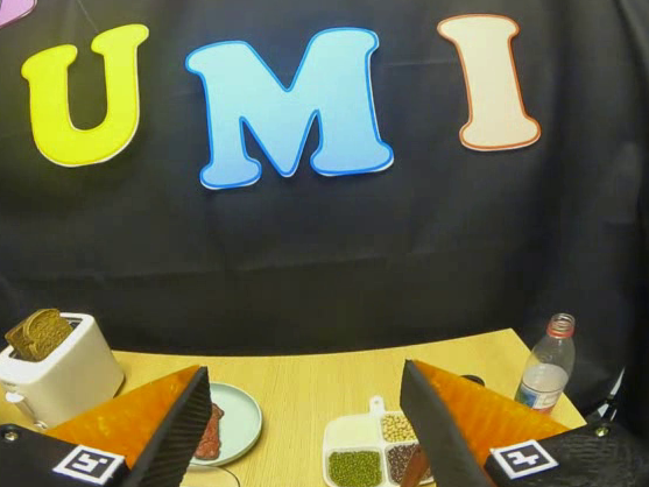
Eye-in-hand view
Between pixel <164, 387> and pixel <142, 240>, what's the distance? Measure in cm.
roughly 60.5 centimetres
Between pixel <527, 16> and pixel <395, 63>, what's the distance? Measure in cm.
roughly 34.8 centimetres
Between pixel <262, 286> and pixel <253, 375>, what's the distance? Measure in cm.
roughly 18.7 centimetres
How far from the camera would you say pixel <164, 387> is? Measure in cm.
About 11.9 centimetres from the camera.
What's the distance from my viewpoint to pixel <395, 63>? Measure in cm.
Pixel <395, 63> sits about 58.0 centimetres away.
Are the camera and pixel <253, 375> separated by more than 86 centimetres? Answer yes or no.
No
